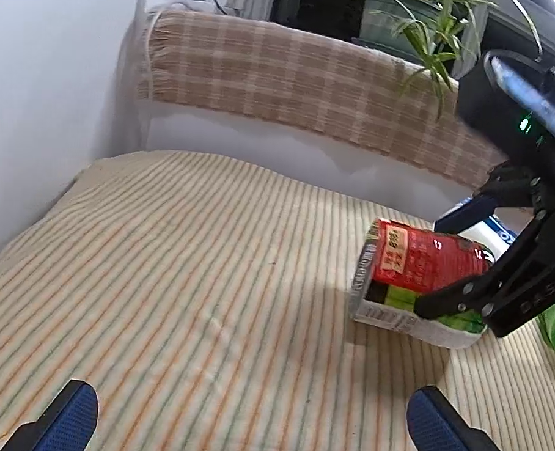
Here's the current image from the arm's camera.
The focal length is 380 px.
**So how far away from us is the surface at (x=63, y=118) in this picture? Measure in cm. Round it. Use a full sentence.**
Seen from the camera, the surface at (x=63, y=118) lies at a depth of 37 cm.

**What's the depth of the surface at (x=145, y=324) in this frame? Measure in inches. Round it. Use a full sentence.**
The depth of the surface at (x=145, y=324) is 9 in.

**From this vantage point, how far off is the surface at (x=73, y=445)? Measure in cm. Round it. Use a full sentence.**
In this image, the depth of the surface at (x=73, y=445) is roughly 8 cm.

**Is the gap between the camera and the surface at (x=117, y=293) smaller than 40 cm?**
yep

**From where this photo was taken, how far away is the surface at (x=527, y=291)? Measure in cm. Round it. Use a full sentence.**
The surface at (x=527, y=291) appears at a camera distance of 15 cm.

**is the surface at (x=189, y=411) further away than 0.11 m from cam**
yep

